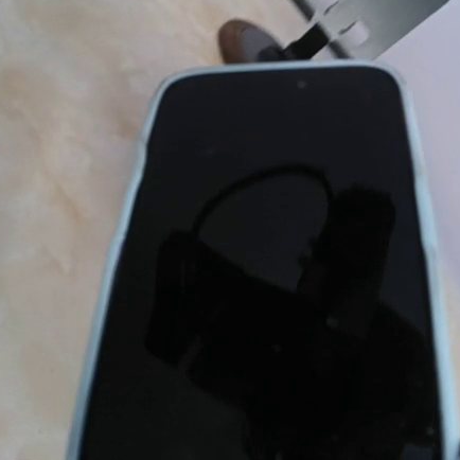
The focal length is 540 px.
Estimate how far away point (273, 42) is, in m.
0.384
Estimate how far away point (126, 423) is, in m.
0.098
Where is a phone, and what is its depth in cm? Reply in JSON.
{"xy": [270, 324], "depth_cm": 10.8}
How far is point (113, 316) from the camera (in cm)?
11.2
